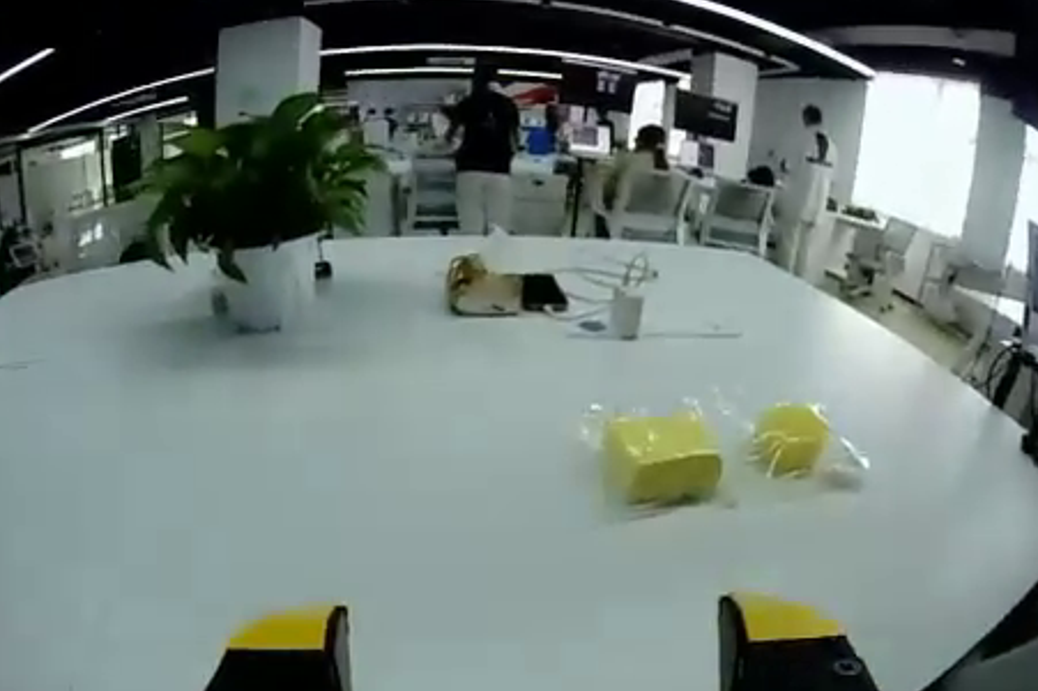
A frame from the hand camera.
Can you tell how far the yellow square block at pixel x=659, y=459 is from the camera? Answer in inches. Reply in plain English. In camera coordinates, the yellow square block at pixel x=659, y=459 has a depth of 14.7in.
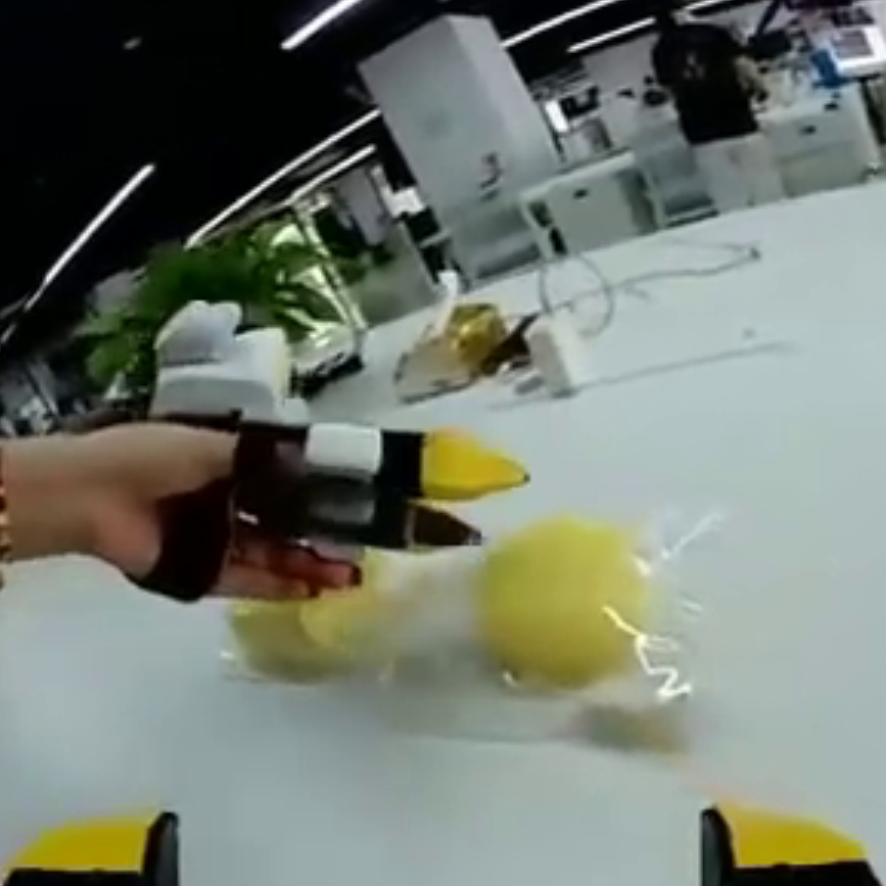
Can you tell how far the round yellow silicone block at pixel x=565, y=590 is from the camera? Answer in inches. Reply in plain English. In camera coordinates, the round yellow silicone block at pixel x=565, y=590 has a depth of 10.6in.
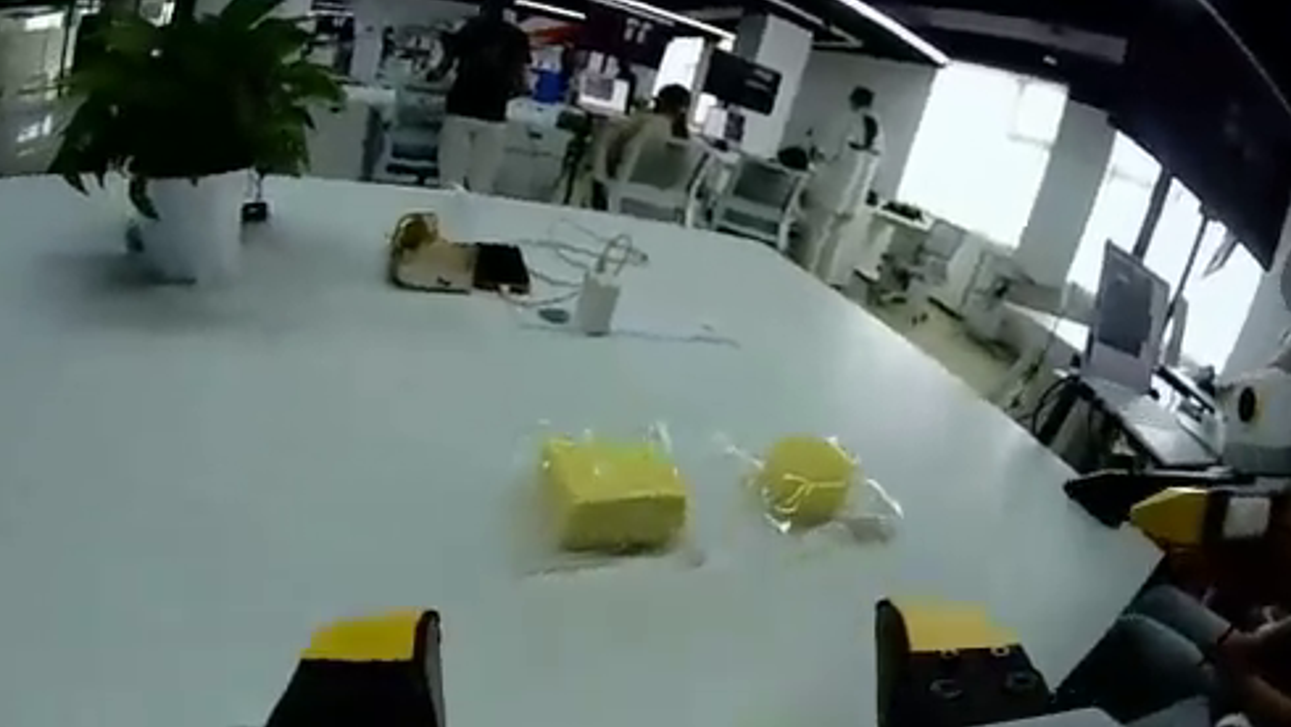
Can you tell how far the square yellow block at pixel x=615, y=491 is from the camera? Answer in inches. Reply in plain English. In camera coordinates, the square yellow block at pixel x=615, y=491 has a depth of 13.8in.
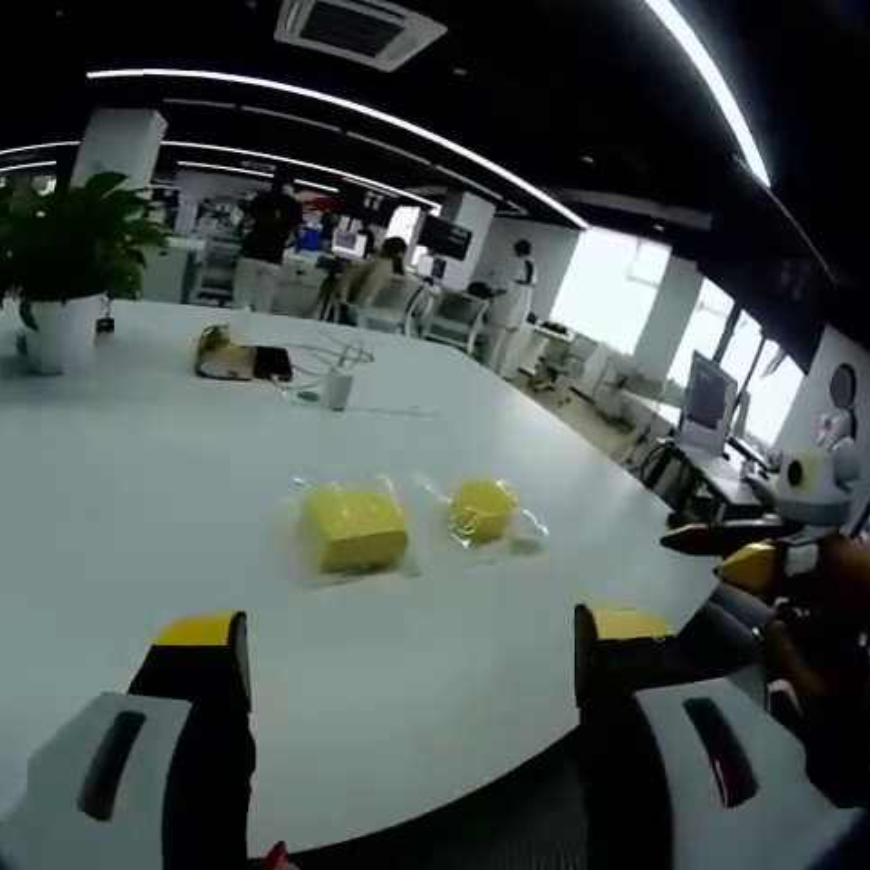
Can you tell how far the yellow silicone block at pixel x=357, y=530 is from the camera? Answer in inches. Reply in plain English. In camera coordinates, the yellow silicone block at pixel x=357, y=530 has a depth of 13.3in.
